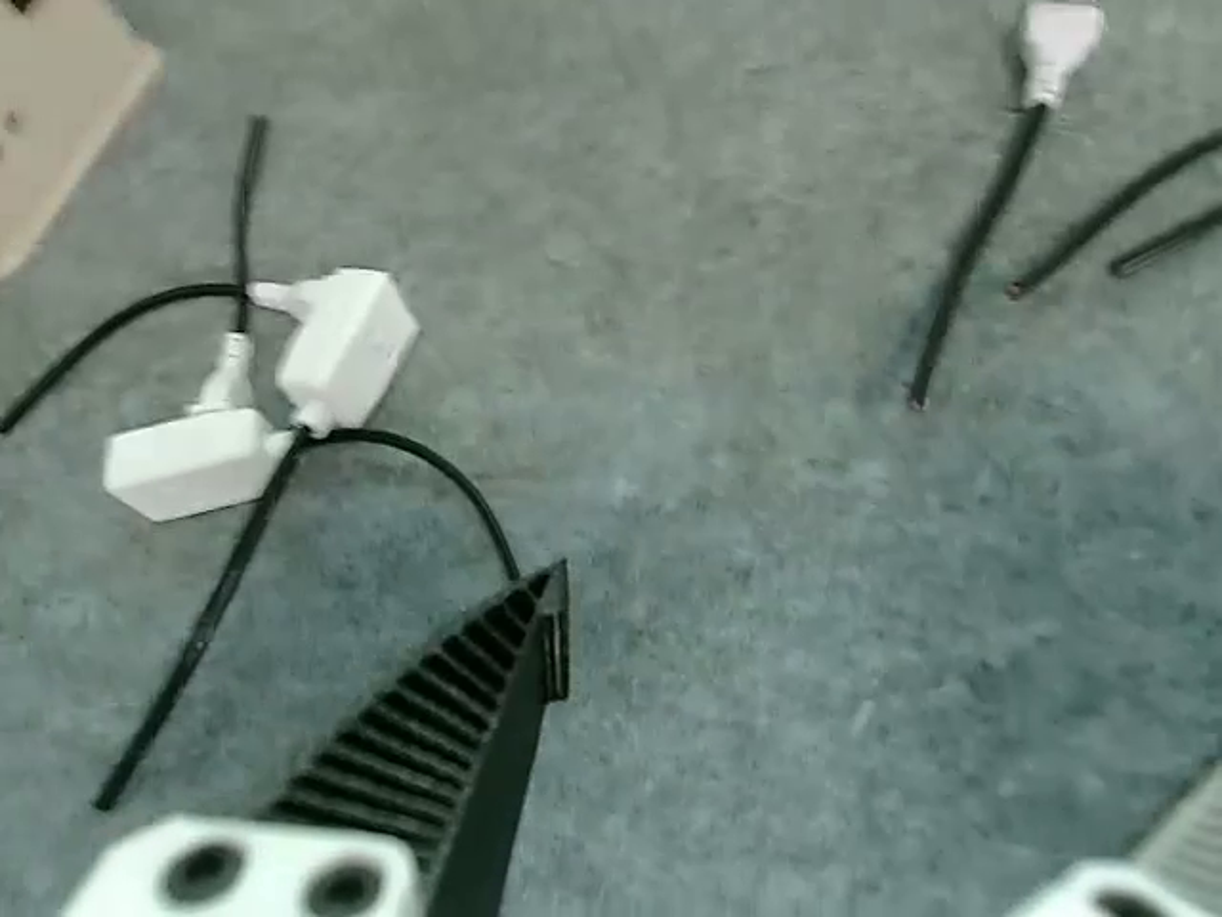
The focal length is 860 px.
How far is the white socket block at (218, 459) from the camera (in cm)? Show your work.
Physical size ≈ 5.6 cm
Edges: (106, 486), (286, 443)
Apparent size = √((286 − 106)² + (486 − 443)²) = 185 px
Distance from the camera = focal length × physical size / apparent size = 860 × 5.6 / 185 = 26.0 cm
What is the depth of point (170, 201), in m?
0.362
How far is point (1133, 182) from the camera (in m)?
0.260
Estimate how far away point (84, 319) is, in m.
0.340
